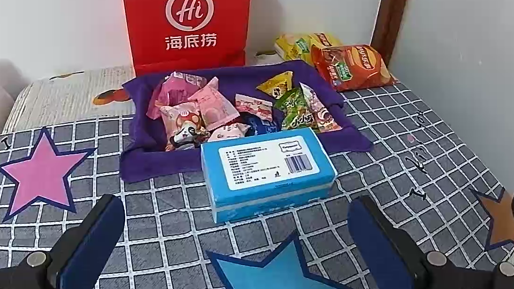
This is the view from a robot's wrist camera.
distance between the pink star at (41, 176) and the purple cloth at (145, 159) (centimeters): 18.2
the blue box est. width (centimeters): 9.9
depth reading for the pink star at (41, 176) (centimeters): 36.6
